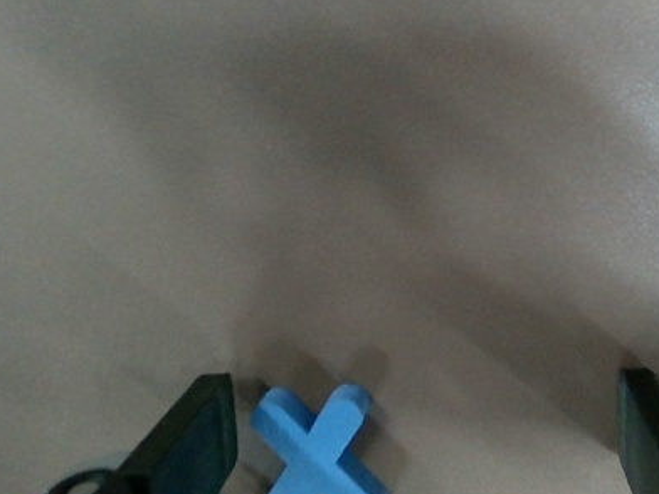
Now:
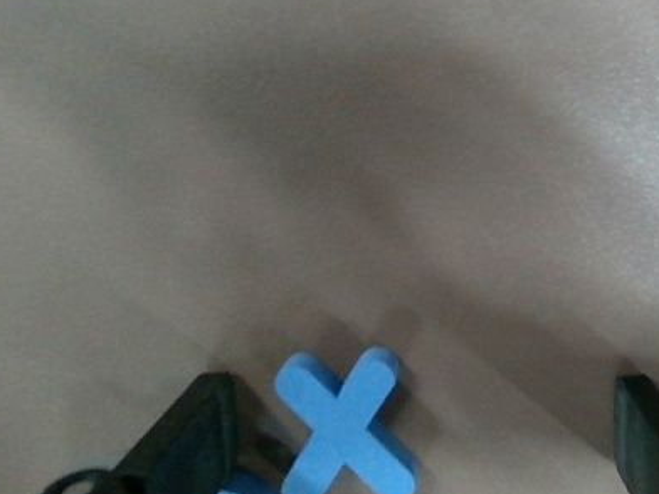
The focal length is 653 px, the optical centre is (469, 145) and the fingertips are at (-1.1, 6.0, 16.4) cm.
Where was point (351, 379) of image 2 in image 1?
[322, 416]
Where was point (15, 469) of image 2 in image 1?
[18, 472]
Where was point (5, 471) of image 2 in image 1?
[8, 474]
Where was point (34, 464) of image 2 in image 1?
[37, 467]
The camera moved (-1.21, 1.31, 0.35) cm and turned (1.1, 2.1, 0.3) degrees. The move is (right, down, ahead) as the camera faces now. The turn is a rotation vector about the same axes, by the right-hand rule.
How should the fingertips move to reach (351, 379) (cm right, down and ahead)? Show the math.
In image 1: (322, 416)
Lens distortion: small
With the camera's turn undone = (322, 416) rotated by (-1.1, -2.1, -0.3) degrees = (297, 434)
Shift in y = 434 − 379 = 55 px
Pixels from centre = 434 − 145 = 289 px
Depth = (focal length × move down − pixels from centre × move ahead) ÷ shift = (653 × 1.31 − 289 × 0.35) ÷ 55 = (855.43 − 101.15) ÷ 55 = 754.28 ÷ 55 = 13.7 cm
Right of the camera = (x − centre x) × depth ÷ focal length = (351 − 469) × 13.7 ÷ 653 = -2.5 cm
Down from the camera = (y − centre y) × depth ÷ focal length = (379 − 145) × 13.7 ÷ 653 = 4.9 cm
From the fingertips = (right, down, depth) − fingertips = (-2.5, 4.9, 13.7) − (-1.1, 6.0, 16.4) = (-1.4, -1.1, -2.7) cm
Between the fingers? maybe
